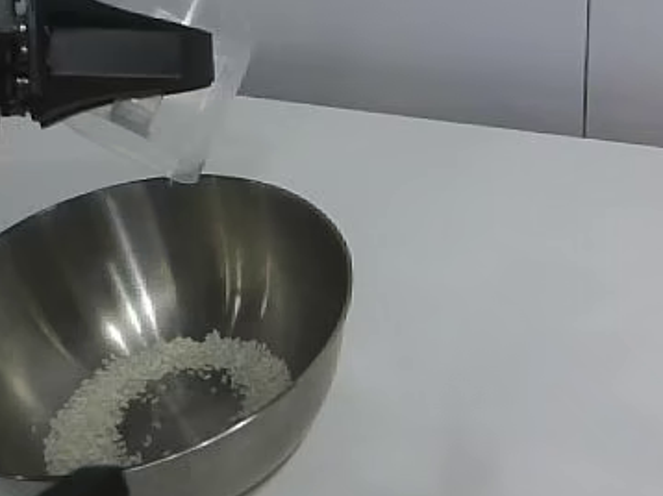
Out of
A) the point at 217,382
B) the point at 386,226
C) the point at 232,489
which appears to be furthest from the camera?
the point at 386,226

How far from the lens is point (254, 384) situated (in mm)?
529

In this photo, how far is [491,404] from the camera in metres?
0.507

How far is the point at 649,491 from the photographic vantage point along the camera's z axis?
0.449 m

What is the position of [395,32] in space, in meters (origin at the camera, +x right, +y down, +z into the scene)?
(0.052, -0.175, 0.780)

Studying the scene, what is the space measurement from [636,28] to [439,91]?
0.567 ft

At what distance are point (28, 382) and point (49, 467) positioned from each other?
0.049m

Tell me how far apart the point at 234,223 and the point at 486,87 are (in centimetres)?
31.7

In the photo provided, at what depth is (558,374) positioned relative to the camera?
522mm

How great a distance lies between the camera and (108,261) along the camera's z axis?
549 millimetres

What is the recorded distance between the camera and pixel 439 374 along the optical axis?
53.1 centimetres

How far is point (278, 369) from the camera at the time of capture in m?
0.528

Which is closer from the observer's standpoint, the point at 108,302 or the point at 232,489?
the point at 232,489

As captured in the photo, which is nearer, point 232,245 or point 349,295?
point 349,295

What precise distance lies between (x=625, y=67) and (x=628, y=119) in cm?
4.5

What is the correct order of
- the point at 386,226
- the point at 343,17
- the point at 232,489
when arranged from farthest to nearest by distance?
the point at 343,17 > the point at 386,226 > the point at 232,489

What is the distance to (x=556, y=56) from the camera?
0.735m

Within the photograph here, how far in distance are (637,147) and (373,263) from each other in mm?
243

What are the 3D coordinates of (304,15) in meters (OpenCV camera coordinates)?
(-0.021, -0.193, 0.806)

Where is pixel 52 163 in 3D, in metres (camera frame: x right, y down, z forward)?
(-0.213, -0.064, 0.771)

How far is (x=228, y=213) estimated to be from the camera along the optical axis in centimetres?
54.4

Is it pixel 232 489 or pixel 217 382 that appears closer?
pixel 232 489

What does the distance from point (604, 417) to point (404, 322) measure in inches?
5.39
